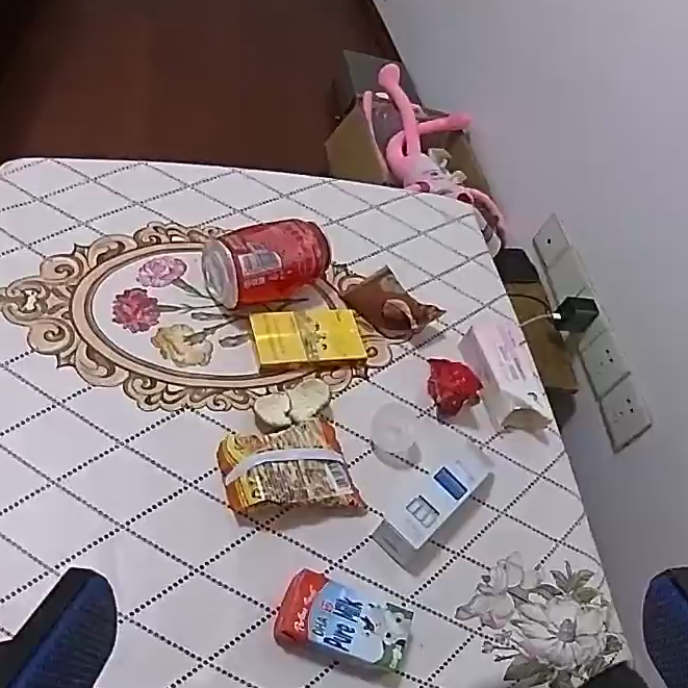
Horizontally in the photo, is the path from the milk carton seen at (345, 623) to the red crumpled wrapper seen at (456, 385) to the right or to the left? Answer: right
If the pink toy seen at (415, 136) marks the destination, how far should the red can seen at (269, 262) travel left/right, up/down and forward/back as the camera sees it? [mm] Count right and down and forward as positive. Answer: (+169, -414, +736)
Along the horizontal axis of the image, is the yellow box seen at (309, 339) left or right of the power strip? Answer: left
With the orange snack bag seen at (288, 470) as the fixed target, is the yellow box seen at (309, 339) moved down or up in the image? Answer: down
